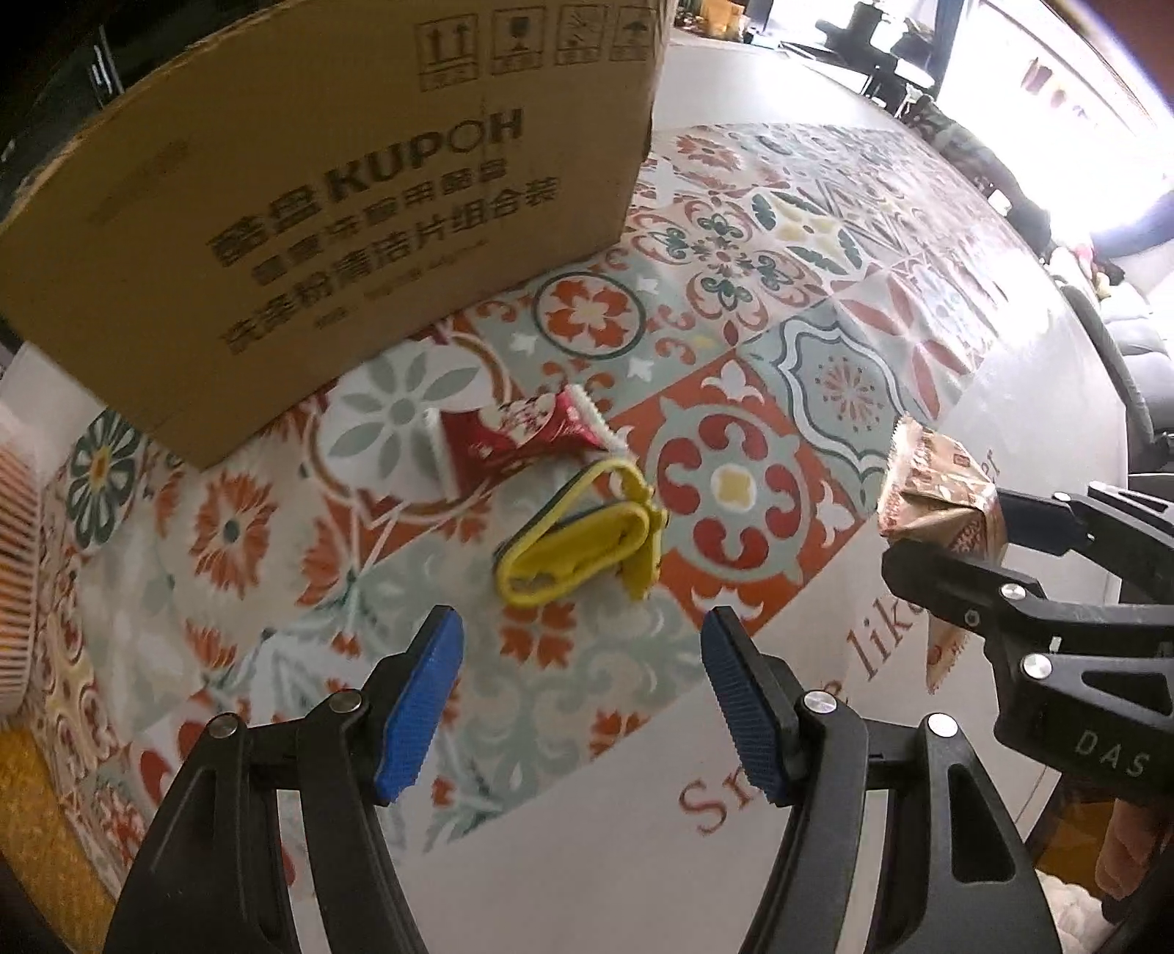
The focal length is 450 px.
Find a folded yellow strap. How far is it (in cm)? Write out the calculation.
Pixel: (580, 544)
Endpoints: (534, 608), (654, 493)
Size in pixels = sqrt((654 - 534)^2 + (608 - 493)^2) = 166 px
Actual size ≈ 5.5 cm
Distance = focal length * actual size / size in pixels = 450 * 5.5 / 166 = 14.9 cm
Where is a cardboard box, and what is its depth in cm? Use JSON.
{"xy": [331, 221], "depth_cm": 10.4}
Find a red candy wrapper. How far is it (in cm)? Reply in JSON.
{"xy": [514, 441], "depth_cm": 15.2}
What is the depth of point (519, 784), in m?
0.134
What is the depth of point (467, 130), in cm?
10.2
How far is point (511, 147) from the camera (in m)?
0.118
